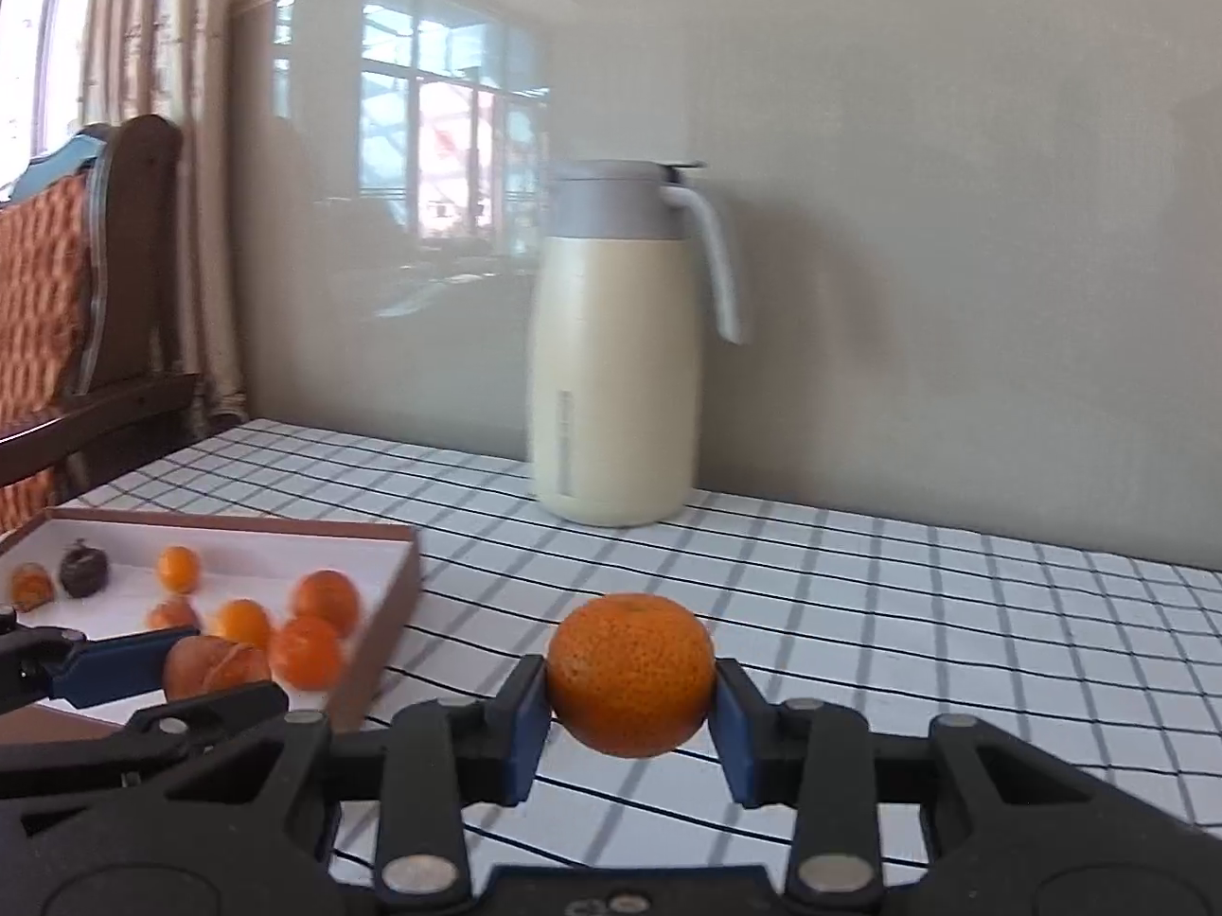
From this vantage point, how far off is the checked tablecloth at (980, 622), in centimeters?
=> I'd estimate 42.5 centimeters.
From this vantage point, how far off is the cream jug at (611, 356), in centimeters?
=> I'd estimate 49.8 centimeters.
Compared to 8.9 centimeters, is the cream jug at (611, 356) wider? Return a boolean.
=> true
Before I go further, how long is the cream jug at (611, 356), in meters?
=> It's 0.273 meters long.
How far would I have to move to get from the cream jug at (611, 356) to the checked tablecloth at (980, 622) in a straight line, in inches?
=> Estimated: 12.5 inches.
